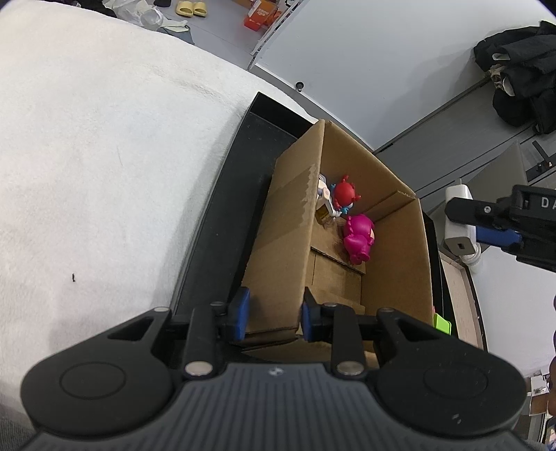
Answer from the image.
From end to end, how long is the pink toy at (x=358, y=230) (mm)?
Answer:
59 mm.
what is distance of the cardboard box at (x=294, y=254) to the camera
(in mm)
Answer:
146 mm.
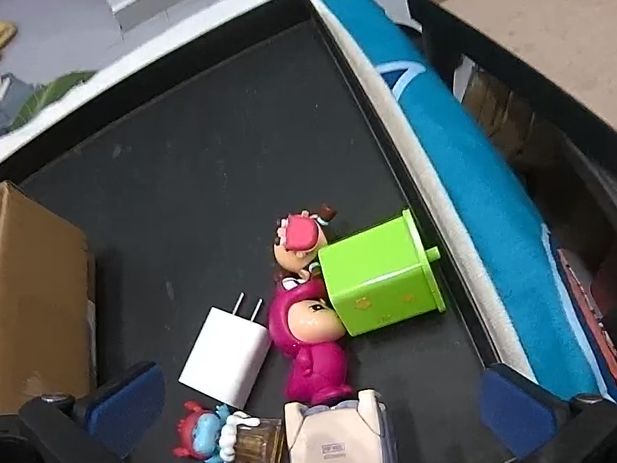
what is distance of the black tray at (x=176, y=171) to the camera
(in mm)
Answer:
364 mm.
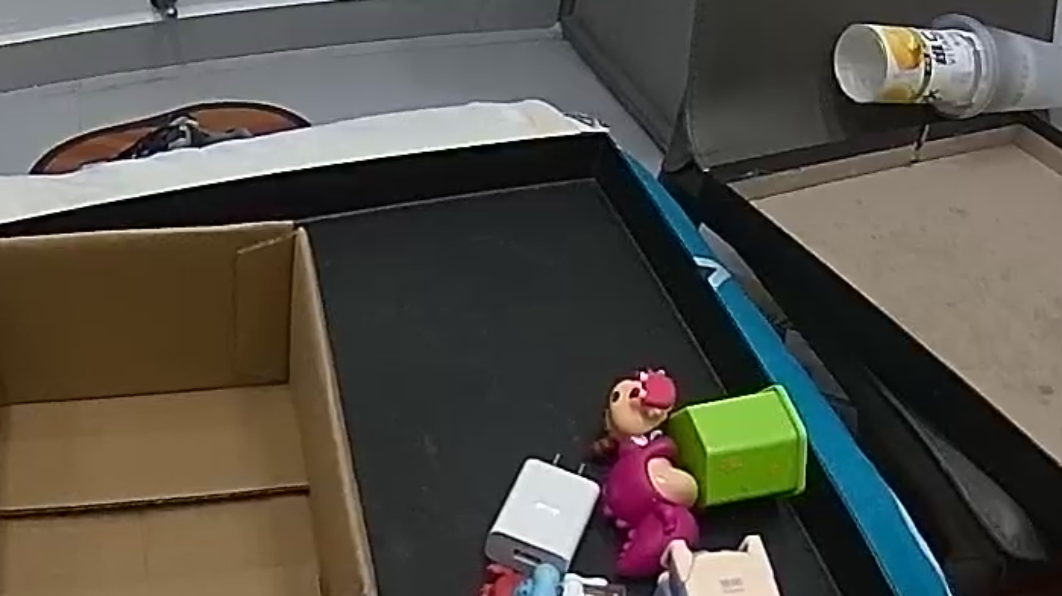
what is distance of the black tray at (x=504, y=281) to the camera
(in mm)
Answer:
617 mm.
